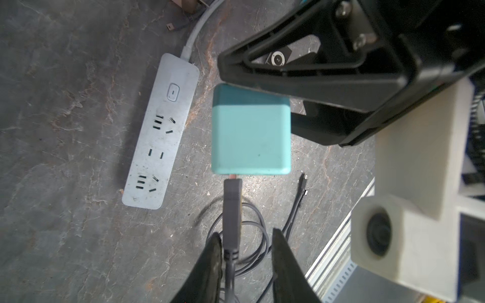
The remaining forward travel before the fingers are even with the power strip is one hundred twenty-five millimetres.
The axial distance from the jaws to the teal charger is fifteen millimetres.
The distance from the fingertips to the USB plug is twenty-three millimetres.
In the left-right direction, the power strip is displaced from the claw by one hundred millimetres to the left.
